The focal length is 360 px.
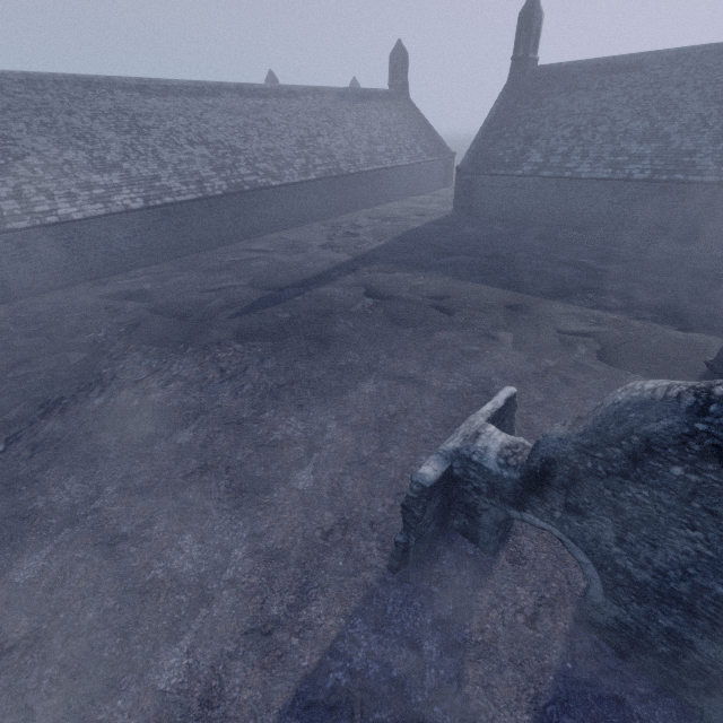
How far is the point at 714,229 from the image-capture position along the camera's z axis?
19281mm

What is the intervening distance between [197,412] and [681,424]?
9346mm

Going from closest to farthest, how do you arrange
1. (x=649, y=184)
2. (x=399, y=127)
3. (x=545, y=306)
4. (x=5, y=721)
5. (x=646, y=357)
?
(x=5, y=721)
(x=646, y=357)
(x=545, y=306)
(x=649, y=184)
(x=399, y=127)

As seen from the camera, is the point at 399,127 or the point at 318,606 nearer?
the point at 318,606

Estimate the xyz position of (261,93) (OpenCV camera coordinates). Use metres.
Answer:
(-7.73, -20.75, 27.95)

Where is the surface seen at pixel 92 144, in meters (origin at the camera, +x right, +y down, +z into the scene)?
(-14.28, -11.52, 19.16)

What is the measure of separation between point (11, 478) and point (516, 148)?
30.3 metres

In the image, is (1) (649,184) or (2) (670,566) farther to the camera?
(1) (649,184)

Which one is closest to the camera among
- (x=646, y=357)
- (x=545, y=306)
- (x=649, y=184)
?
(x=646, y=357)

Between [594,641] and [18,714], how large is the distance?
24.6 ft

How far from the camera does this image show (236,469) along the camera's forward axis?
7.67 metres

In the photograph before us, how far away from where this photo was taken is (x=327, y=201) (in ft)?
93.6

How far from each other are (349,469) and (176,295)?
12879mm

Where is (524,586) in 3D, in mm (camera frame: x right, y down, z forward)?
(2487, 3434, 5508)

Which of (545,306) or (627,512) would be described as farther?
(545,306)

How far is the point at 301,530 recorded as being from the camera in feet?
21.1

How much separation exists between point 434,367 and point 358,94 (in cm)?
3535

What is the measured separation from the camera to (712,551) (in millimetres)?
3447

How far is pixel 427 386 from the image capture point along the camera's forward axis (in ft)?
32.1

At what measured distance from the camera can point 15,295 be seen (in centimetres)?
1672

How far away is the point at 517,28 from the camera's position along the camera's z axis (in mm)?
25453

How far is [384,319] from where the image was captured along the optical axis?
43.7 ft

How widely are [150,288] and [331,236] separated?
1148 centimetres
